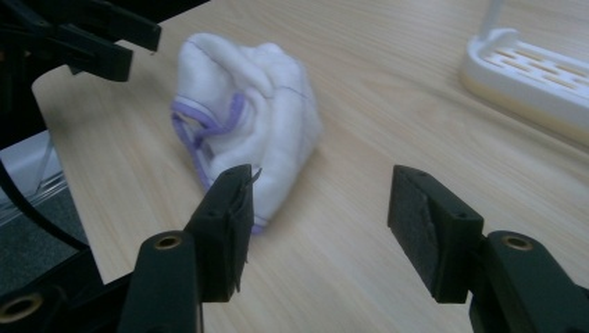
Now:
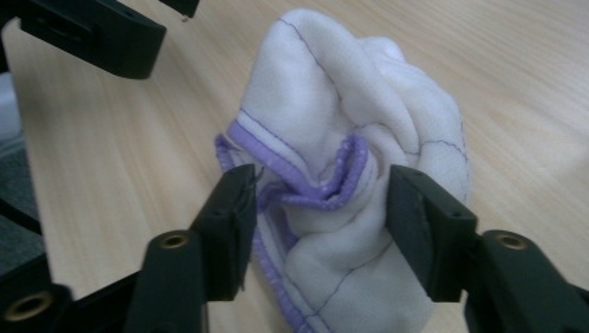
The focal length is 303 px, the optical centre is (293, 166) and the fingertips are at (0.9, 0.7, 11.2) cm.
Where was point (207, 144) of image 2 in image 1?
[169, 123]
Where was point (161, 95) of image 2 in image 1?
[141, 105]
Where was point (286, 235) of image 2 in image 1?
[210, 156]
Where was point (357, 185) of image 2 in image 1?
[239, 117]
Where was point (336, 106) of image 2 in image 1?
[229, 81]
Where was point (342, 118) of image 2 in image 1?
[234, 88]
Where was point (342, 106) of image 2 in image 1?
[233, 81]
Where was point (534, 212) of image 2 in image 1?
[383, 133]
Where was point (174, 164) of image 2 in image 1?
[151, 143]
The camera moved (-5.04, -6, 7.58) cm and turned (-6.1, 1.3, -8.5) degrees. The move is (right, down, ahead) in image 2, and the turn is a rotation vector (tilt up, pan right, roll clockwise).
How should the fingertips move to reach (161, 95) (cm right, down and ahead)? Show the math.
Match in image 1: (141, 105)
Lens distortion: small
Without the rotation = (141, 105) rotated by (6.1, -1.3, 8.5) degrees = (141, 46)
Shift in y = 46 - 95 = -49 px
Pixels from centre = 46 - 166 = -120 px
Depth = (focal length * move down - pixels from centre * move ahead) / shift = (303 * (-6) - (-120) * 7.58) / (-49) = (-1818 - (-909.6)) / (-49) = -908.4 / (-49) = 18.5 cm
Right of the camera = (x - centre x) * depth / focal length = (161 - 293) * 18.5 / 303 = -8.1 cm
Down from the camera = (y - centre y) * depth / focal length = (95 - 166) * 18.5 / 303 = -4.3 cm
Offset = (right, down, depth) - fingertips = (-8.1, -4.3, 18.5) - (0.9, 0.7, 11.2) = (-9.0, -5.0, 7.3) cm
Would the fingertips close on that exact spot? no
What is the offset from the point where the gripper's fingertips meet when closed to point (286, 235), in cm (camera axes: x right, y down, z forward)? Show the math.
Match in image 1: (210, 156)
Lens distortion: small
Without the rotation = (210, 156) rotated by (6.1, -1.3, 8.5) degrees = (206, 110)
Shift in y = 110 - 235 = -125 px
Pixels from centre = 110 - 166 = -56 px
Depth = (focal length * move down - pixels from centre * move ahead) / shift = (303 * (-6) - (-56) * 7.58) / (-125) = (-1818 - (-424.48)) / (-125) = -1393.52 / (-125) = 11.1 cm
Right of the camera = (x - centre x) * depth / focal length = (286 - 293) * 11.1 / 303 = -0.3 cm
Down from the camera = (y - centre y) * depth / focal length = (235 - 166) * 11.1 / 303 = 2.5 cm
Offset = (right, down, depth) - fingertips = (-0.3, 2.5, 11.1) - (0.9, 0.7, 11.2) = (-1.2, 1.8, -0.1) cm
Would the fingertips close on that exact spot? no
